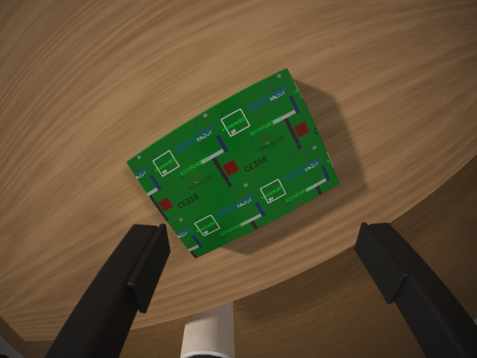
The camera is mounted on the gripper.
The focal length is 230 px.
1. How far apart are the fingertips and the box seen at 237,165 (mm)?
The box seen at 237,165 is 98 millimeters away.
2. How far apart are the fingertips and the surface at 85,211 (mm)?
The surface at 85,211 is 227 millimeters away.
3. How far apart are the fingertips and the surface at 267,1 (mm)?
The surface at 267,1 is 201 millimeters away.
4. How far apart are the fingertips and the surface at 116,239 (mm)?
The surface at 116,239 is 213 millimeters away.
